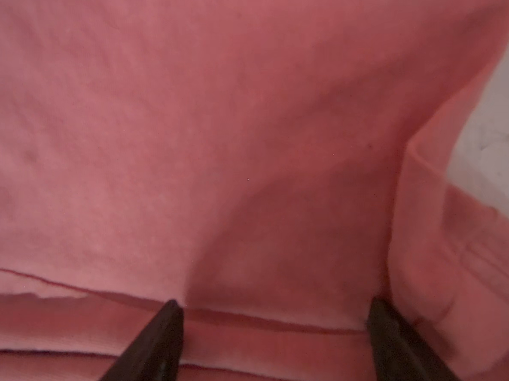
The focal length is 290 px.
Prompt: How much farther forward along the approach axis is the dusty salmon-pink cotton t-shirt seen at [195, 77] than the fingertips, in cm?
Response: ~3.6 centimeters

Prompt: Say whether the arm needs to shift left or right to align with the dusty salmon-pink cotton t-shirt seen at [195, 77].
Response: left

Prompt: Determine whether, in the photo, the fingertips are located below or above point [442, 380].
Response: above

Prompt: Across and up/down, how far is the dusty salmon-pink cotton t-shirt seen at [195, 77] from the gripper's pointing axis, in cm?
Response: left: 2.5 centimeters / up: 6.5 centimeters

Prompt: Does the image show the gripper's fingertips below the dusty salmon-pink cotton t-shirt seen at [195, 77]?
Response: yes

